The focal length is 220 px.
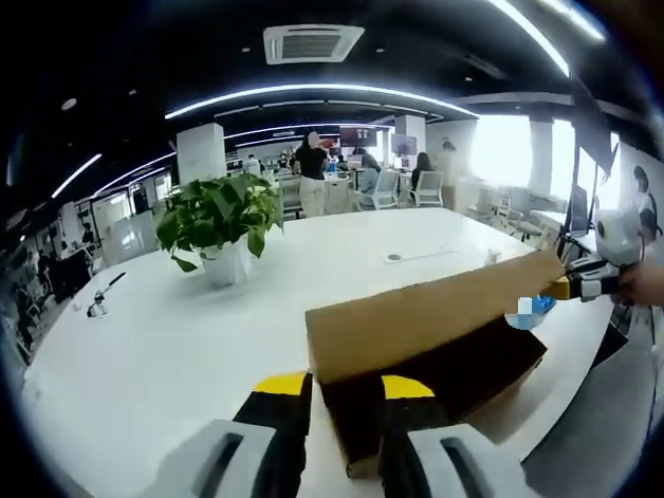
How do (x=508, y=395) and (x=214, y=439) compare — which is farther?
(x=508, y=395)

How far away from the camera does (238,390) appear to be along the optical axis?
0.878 ft

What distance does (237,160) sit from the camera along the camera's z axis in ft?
18.17

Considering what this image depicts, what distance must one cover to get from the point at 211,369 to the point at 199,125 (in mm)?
5948

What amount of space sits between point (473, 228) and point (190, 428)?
117.5 cm

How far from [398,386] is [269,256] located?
27.15 inches

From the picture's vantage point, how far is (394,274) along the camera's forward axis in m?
0.56

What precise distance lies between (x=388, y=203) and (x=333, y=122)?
4.12m

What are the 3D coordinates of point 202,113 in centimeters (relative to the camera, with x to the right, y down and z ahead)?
(-288.6, -307.5, 366.0)

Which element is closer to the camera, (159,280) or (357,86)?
(159,280)

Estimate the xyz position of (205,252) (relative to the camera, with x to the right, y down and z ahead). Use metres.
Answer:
(-0.308, 0.001, 0.483)

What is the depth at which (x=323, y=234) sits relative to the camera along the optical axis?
0.89 metres

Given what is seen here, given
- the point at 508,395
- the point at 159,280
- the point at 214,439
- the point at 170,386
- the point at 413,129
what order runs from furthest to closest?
the point at 413,129 → the point at 159,280 → the point at 170,386 → the point at 508,395 → the point at 214,439

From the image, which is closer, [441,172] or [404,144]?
[441,172]

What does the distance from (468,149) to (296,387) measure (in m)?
5.72

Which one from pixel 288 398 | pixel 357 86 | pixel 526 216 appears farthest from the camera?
pixel 357 86

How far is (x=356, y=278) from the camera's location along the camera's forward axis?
0.56 m

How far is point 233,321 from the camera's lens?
42.4cm

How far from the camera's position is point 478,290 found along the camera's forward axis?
0.12m

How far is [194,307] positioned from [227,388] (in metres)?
0.29

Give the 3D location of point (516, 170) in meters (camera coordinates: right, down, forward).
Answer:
(3.564, -1.676, 3.072)

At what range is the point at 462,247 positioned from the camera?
699 millimetres

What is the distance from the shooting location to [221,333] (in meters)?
0.39
